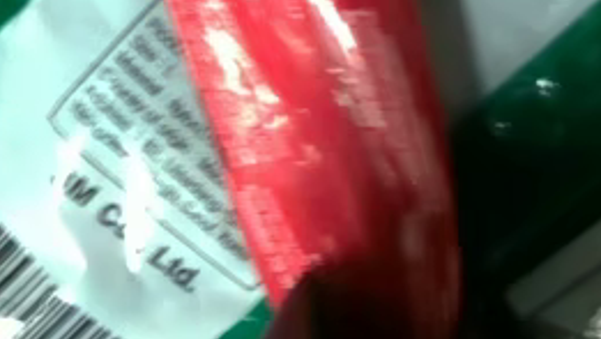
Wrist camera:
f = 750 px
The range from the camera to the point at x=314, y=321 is 3.3 inches.
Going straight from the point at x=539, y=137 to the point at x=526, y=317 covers 0.9 inches.
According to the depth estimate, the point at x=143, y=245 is 3.9 inches from the camera.
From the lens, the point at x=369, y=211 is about 3.2 inches away.
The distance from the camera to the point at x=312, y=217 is 3.2 inches.
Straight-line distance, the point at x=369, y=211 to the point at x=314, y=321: 0.5 inches.
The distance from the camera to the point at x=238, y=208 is 3.5 inches.
